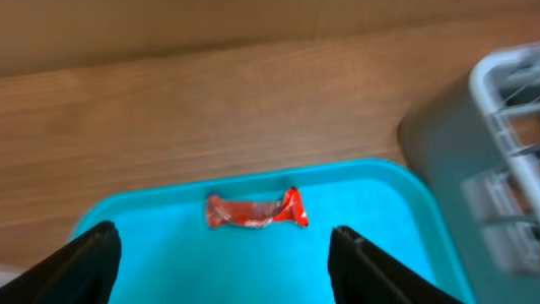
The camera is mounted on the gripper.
Prompt: For the gripper to distance itself from the crinkled red wrapper, does it need to move left or right?
Response: left

Prompt: To move the crinkled red wrapper near [246, 214] onto the spot where the smooth teal tray near [189, 263] is, which way and how far in camera left/right, up/down and forward/back?
Response: left: 1.9 in / down: 1.7 in / back: 0.1 in

